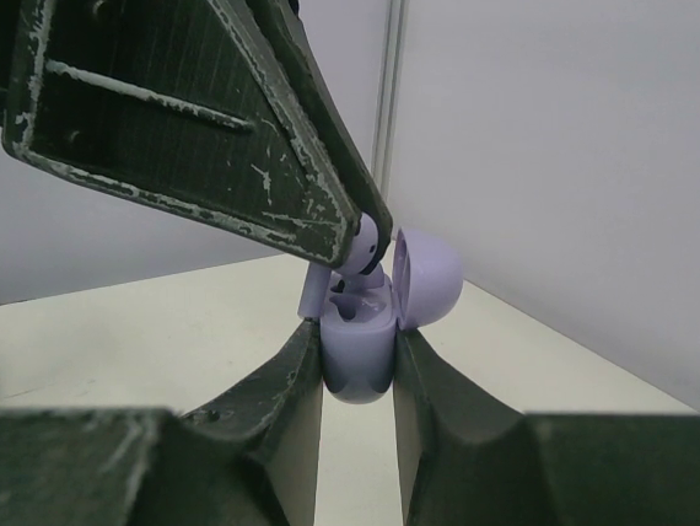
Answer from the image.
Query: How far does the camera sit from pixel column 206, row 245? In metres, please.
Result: Pixel column 206, row 245 sits about 0.858 m away.
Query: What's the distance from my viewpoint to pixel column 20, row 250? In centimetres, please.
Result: Depth: 69.8 cm.
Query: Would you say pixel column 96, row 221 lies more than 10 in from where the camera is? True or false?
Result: True
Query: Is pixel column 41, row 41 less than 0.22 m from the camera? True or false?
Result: True
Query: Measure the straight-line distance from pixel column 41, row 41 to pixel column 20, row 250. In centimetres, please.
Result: Estimated: 71.9 cm.
